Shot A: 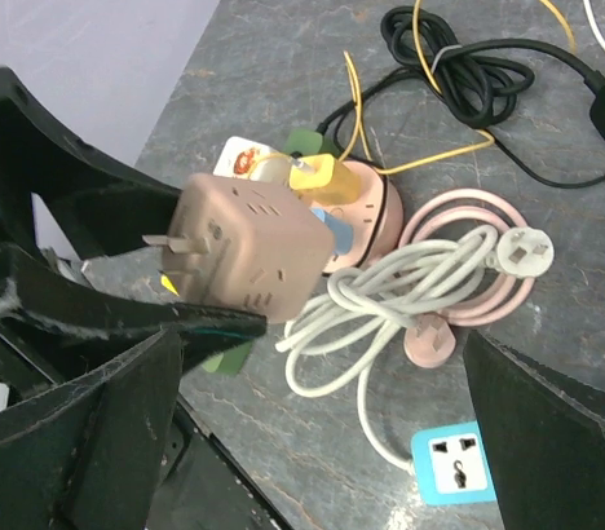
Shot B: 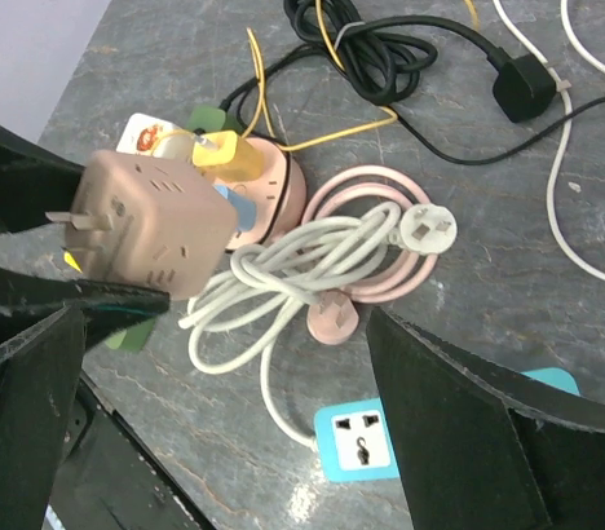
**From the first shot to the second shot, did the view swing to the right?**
yes

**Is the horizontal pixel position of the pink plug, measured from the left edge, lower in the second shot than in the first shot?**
yes

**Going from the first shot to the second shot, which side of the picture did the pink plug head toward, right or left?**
left

